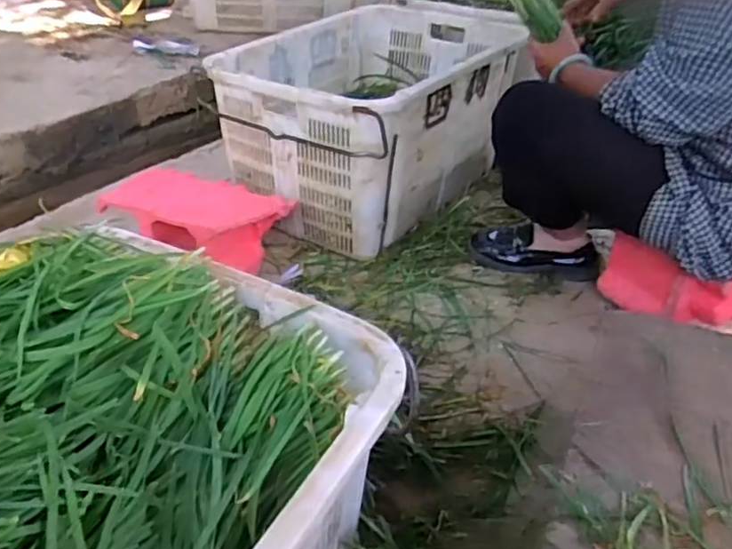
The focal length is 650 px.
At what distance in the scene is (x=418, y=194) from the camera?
4.602ft

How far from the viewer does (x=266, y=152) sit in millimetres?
1328

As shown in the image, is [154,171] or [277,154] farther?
[154,171]

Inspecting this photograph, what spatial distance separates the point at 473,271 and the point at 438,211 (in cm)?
20.9

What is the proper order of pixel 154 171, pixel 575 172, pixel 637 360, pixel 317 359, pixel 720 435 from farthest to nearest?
pixel 154 171, pixel 575 172, pixel 637 360, pixel 720 435, pixel 317 359

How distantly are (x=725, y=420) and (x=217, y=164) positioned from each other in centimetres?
137.4

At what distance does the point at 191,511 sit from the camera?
0.510 meters

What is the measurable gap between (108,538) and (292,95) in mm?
907

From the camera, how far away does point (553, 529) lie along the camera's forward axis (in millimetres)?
641

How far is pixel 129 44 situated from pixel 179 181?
104.7 cm

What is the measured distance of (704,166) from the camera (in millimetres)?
961

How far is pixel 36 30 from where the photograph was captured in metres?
2.219

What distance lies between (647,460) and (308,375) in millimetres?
375

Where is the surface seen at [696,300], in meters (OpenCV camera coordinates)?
(0.532, 0.043, 1.108)

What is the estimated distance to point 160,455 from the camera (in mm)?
547

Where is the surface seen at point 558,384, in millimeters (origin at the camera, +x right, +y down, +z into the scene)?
(305, 176, 1072)

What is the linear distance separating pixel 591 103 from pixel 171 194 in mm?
828

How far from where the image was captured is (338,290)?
1.274m

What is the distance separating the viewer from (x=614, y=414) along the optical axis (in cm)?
75.3

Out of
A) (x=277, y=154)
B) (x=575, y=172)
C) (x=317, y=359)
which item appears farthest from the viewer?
(x=277, y=154)

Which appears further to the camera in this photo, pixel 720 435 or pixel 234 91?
pixel 234 91

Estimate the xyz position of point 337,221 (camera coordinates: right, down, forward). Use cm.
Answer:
(-6.0, -10.7, 131.3)
